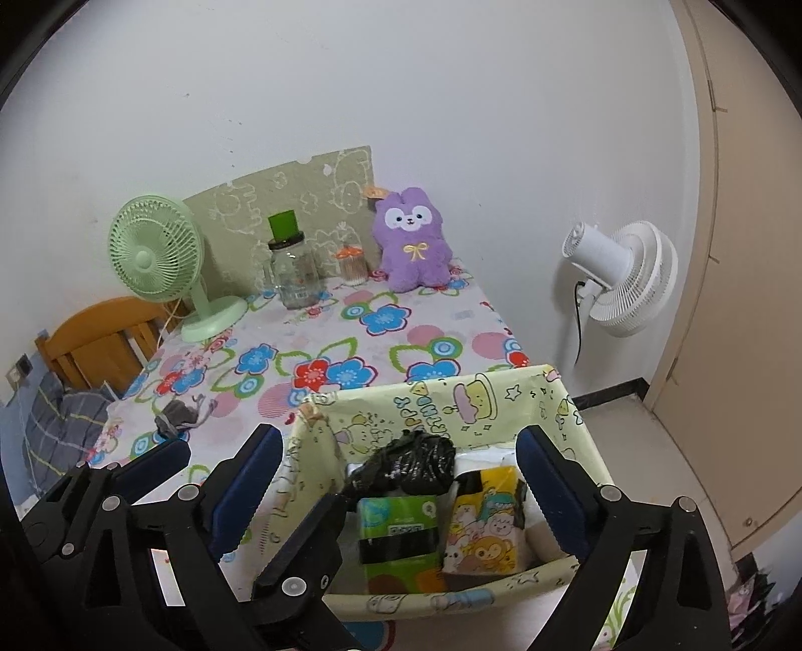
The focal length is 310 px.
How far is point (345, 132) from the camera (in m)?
0.521
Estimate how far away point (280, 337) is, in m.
0.501
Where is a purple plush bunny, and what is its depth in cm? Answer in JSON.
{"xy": [407, 227], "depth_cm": 54.7}
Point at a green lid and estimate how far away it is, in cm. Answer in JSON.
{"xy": [282, 225], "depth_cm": 49.9}
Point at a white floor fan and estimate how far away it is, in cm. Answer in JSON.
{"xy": [630, 267], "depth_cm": 51.4}
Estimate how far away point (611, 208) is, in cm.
63.3
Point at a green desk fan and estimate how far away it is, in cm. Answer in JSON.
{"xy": [154, 236], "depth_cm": 37.8}
